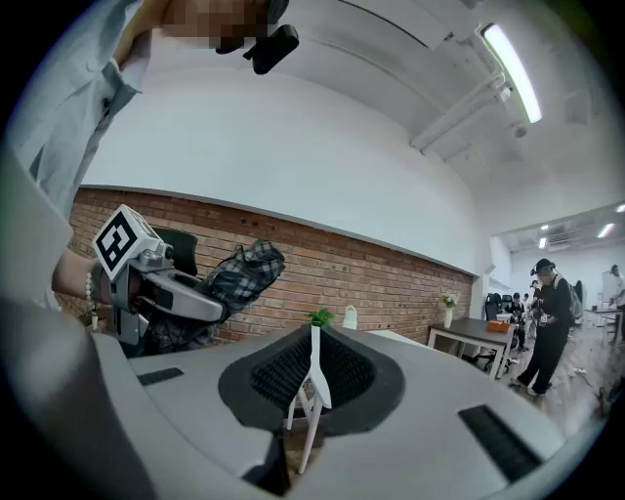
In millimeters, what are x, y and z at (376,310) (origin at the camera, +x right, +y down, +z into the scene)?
(509, 495, 1110)

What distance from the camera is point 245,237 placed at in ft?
2.996

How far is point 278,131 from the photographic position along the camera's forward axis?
961mm

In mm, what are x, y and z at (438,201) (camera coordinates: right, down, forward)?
(1496, -578, 1419)

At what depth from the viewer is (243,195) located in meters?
0.830

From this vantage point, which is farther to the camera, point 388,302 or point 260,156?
point 388,302

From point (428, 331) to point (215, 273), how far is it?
1998 millimetres

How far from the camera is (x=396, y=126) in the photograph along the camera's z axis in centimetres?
146.5

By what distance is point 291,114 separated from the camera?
3.351 feet

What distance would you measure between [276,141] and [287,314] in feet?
4.096

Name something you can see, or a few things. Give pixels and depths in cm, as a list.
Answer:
- umbrella [234, 273]: 17.7 cm

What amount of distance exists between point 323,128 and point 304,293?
137.4 cm

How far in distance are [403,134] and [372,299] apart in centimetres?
207.4

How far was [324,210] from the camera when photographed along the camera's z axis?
952 mm

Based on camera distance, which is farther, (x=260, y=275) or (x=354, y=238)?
(x=354, y=238)

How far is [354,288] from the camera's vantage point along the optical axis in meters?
1.078

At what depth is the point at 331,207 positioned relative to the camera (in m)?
0.972

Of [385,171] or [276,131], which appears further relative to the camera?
[385,171]
